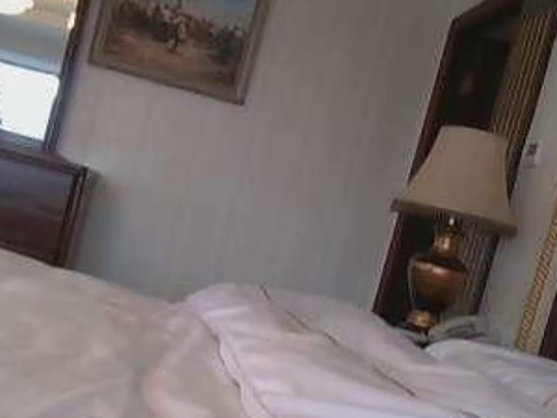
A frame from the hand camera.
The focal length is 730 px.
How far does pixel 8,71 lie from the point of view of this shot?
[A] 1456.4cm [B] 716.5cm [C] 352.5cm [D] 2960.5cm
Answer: C
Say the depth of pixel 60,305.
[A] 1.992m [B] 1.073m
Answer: B
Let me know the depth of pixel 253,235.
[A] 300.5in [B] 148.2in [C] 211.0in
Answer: B
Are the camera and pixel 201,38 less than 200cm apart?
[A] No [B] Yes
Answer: A
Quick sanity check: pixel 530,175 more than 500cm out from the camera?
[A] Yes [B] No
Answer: B
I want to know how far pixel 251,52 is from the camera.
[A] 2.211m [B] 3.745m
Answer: B
